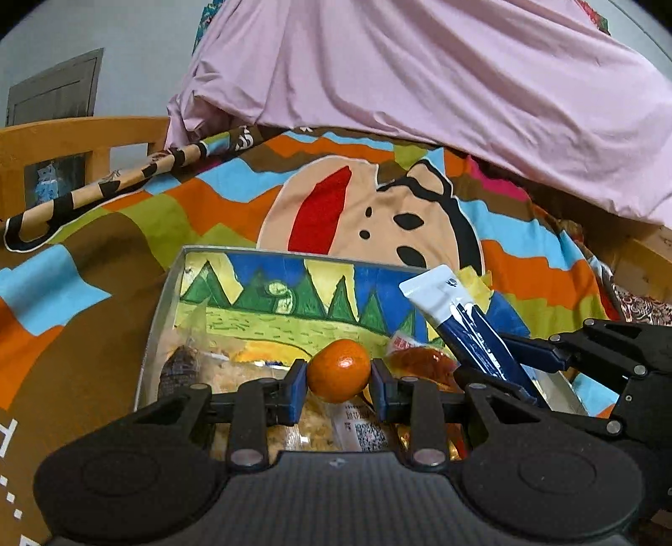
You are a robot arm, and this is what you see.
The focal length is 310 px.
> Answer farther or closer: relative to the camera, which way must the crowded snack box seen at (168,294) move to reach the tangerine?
Closer
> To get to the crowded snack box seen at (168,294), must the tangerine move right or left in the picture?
Left
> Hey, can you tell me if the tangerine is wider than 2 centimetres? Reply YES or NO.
YES
